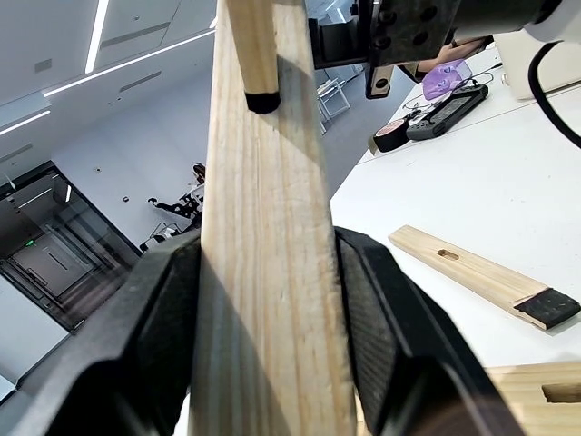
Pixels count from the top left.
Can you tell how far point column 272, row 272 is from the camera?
Roughly 0.08 metres
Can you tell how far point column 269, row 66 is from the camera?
Roughly 0.09 metres
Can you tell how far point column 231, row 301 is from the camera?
Roughly 0.08 metres
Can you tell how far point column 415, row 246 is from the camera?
Roughly 0.37 metres
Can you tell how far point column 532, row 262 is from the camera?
Roughly 0.27 metres
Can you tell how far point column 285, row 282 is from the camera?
Roughly 0.08 metres
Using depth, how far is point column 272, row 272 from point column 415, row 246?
Roughly 0.34 metres
